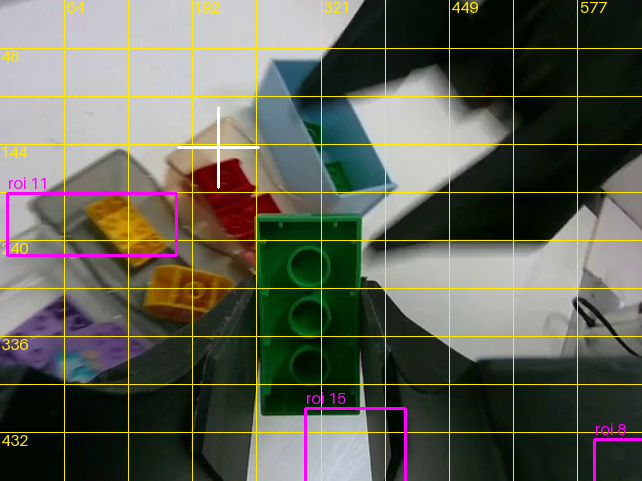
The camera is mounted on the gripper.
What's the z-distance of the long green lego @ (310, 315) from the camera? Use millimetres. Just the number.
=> 137
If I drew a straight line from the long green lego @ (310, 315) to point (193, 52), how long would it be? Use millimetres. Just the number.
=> 464
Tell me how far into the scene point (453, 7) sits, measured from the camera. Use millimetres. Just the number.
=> 209
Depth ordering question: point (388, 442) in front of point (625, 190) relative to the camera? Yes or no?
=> Yes
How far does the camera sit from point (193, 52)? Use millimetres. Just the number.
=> 510
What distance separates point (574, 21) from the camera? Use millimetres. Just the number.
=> 154
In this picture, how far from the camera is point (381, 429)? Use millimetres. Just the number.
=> 83
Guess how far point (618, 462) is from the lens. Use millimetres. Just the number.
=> 29
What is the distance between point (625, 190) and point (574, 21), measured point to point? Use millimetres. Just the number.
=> 725
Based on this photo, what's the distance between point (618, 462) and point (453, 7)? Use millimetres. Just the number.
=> 223
